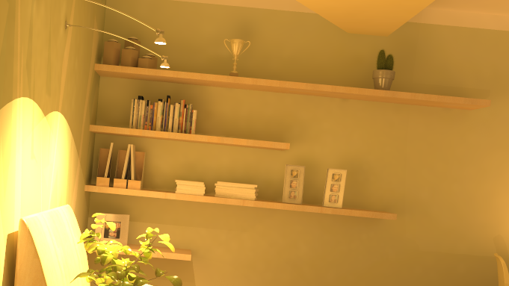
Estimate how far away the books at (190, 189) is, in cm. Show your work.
Opposite edges: (176, 190), (205, 190)
Real size: about 20.0 cm
Size in pixels = 205 - 176 = 29 px
Focal length: about 660 px
Depth = focal length * real size / size in pixels = 660 * 20.0 / 29 = 455.2 cm
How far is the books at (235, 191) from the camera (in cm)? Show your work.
Opposite edges: (215, 189), (256, 193)
Real size: about 28.3 cm
Size in pixels = sqrt((256 - 215)^2 + (193 - 189)^2) = 41 px
Depth = focal length * real size / size in pixels = 660 * 28.3 / 41 = 455.6 cm
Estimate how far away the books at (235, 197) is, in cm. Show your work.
Opposite edges: (214, 195), (255, 198)
Real size: about 27.9 cm
Size in pixels = sqrt((255 - 214)^2 + (198 - 195)^2) = 41 px
Depth = focal length * real size / size in pixels = 660 * 27.9 / 41 = 449.1 cm
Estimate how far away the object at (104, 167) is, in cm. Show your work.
Opposite edges: (111, 143), (106, 187)
Real size: about 30.4 cm
Size in pixels = sqrt((111 - 106)^2 + (187 - 143)^2) = 44 px
Depth = focal length * real size / size in pixels = 660 * 30.4 / 44 = 456.0 cm
